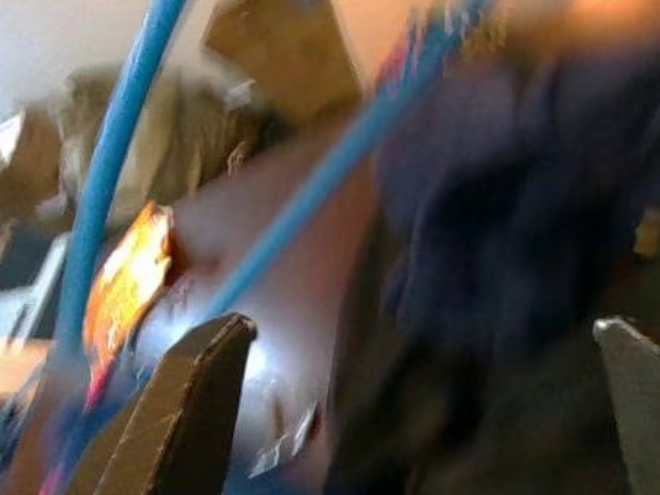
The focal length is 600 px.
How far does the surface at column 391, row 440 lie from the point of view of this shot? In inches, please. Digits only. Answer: 9.4
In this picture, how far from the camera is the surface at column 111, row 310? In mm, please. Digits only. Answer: 596
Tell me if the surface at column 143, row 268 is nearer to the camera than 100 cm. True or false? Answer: true
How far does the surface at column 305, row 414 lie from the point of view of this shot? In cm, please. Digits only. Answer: 34.7
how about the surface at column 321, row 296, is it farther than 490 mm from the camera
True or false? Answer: false
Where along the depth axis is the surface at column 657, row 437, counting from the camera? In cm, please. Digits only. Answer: 8.6
